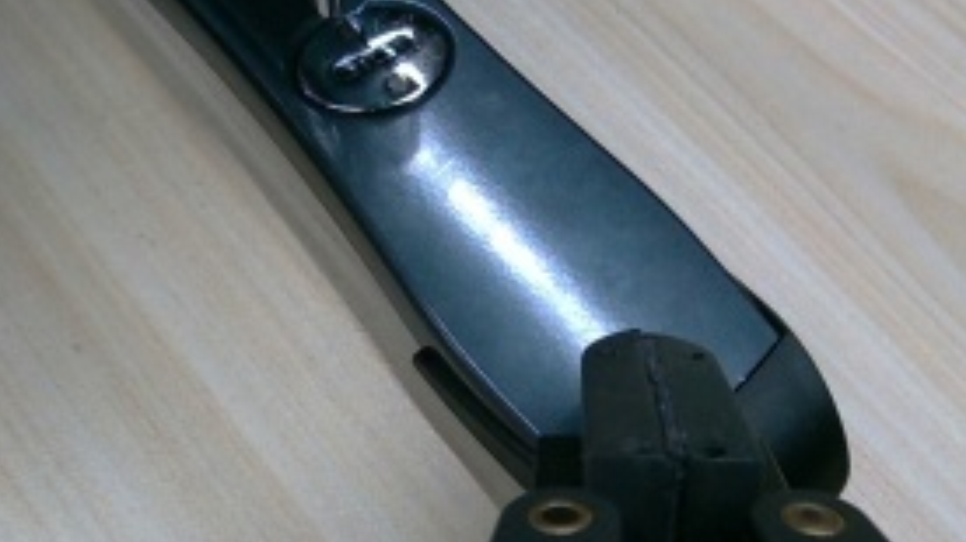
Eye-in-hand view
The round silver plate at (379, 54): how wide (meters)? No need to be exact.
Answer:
0.03
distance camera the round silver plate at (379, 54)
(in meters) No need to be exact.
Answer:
0.13
